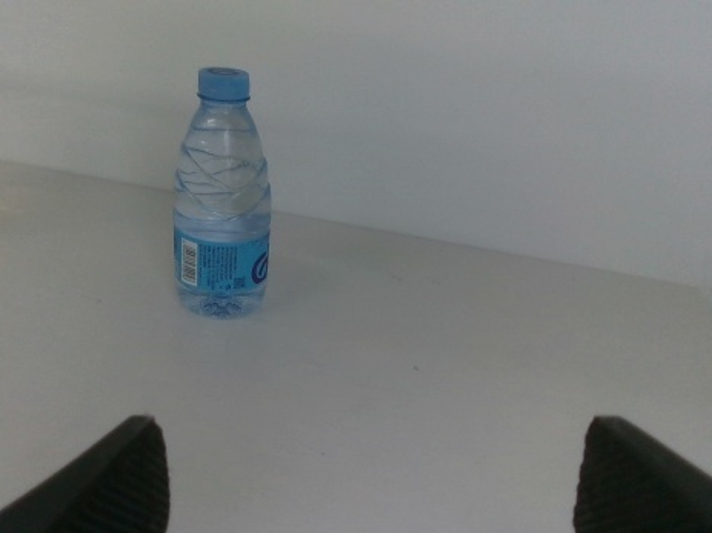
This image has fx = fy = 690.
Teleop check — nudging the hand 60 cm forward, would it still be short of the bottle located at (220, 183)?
no
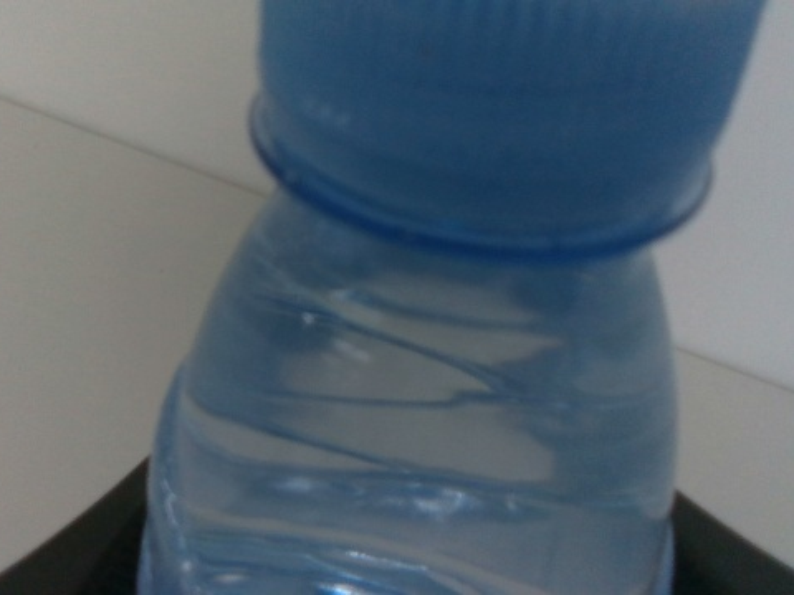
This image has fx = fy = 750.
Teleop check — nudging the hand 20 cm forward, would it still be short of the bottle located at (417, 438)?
no
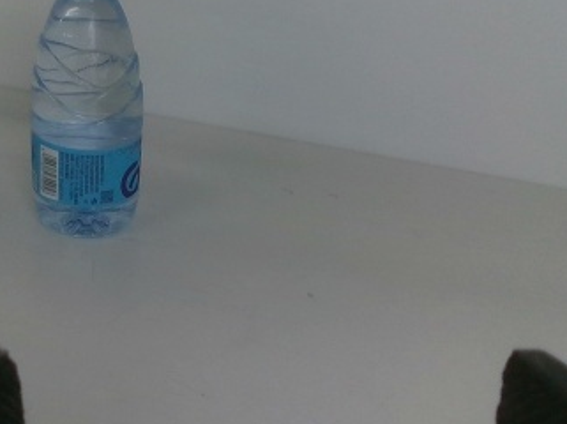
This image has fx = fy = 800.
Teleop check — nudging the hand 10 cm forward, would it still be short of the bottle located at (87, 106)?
yes
